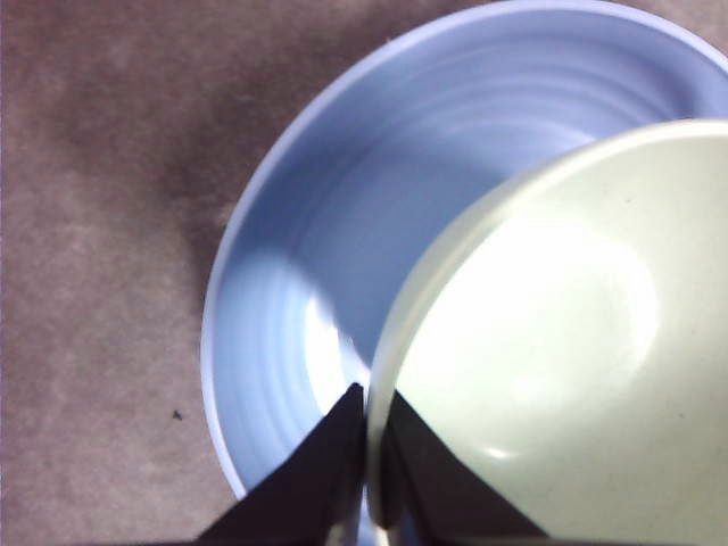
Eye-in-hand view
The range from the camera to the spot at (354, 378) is 18 centimeters.
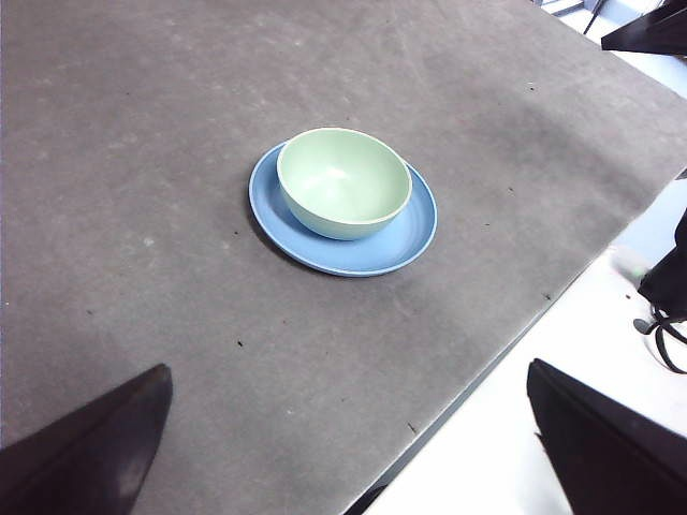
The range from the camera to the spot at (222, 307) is 43 centimeters.
